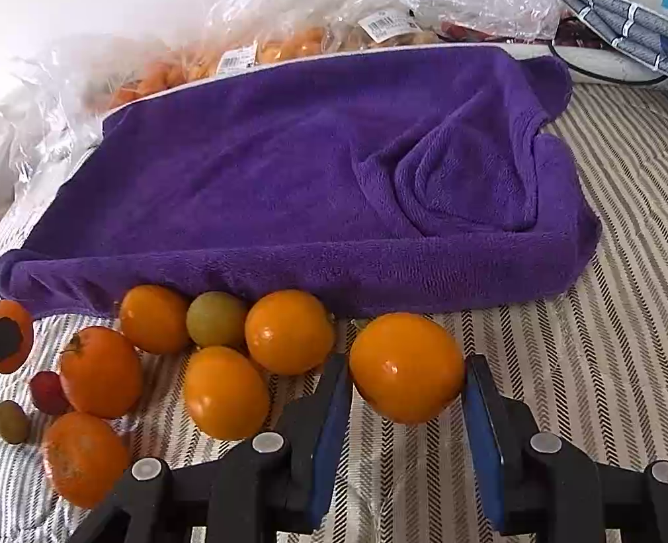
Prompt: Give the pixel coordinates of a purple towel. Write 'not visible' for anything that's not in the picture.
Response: x=299, y=182

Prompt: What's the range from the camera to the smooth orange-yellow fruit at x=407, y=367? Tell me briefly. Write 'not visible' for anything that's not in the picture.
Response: 10.0 cm, roughly.

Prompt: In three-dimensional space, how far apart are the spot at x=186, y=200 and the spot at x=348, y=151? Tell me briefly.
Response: About 11.1 cm apart.

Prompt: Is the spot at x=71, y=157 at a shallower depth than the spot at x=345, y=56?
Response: No.

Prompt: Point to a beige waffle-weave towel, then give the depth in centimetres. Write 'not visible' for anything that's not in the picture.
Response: not visible

